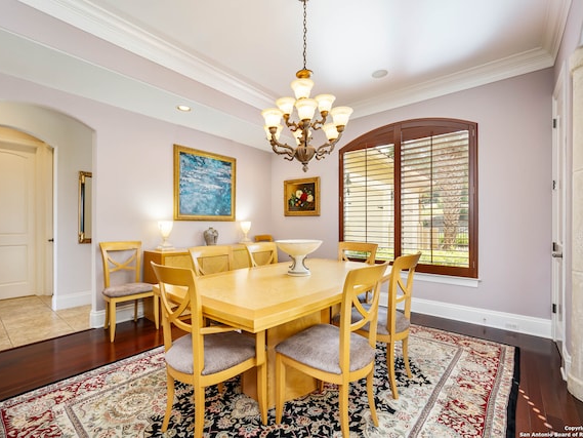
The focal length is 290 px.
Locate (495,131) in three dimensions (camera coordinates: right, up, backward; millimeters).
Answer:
(2245, 962, -3333)

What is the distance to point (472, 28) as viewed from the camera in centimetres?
264

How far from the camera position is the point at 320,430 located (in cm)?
166

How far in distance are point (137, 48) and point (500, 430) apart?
3891 mm

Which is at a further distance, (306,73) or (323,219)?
(323,219)

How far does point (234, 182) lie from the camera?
4811mm

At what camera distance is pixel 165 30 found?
8.42 feet

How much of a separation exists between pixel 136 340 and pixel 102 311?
697 mm

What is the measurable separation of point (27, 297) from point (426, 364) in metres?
5.66

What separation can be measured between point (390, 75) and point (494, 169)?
5.13 feet

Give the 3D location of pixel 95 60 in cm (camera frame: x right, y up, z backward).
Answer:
(-165, 133, -239)

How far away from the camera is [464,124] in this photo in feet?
11.5

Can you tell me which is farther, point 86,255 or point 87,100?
point 86,255

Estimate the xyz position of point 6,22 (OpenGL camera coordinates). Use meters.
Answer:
(-1.97, 1.36, -1.94)

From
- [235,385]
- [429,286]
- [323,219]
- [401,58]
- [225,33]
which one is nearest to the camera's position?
[235,385]

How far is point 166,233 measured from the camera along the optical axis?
147 inches

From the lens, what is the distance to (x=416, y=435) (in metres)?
1.64

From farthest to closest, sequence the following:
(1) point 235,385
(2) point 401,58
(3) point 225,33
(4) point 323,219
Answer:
1. (4) point 323,219
2. (2) point 401,58
3. (3) point 225,33
4. (1) point 235,385

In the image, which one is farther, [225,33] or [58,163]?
[58,163]

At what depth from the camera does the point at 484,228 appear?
3386 millimetres

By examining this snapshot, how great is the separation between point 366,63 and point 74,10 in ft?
8.71

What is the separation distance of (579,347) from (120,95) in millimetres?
4448

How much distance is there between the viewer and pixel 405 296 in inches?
84.8
